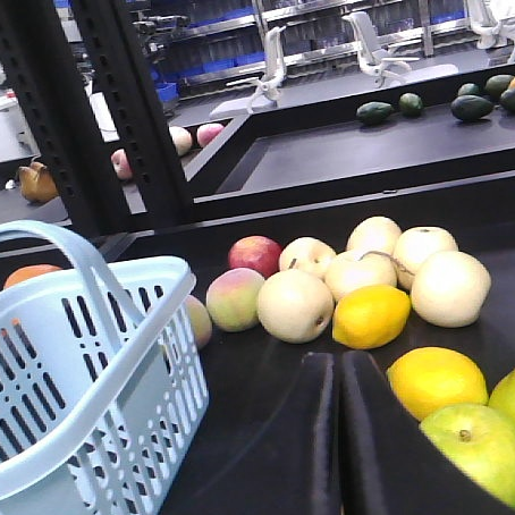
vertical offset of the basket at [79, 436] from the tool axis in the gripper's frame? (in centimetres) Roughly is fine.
15 cm down
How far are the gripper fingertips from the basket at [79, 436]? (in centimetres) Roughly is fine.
27 cm
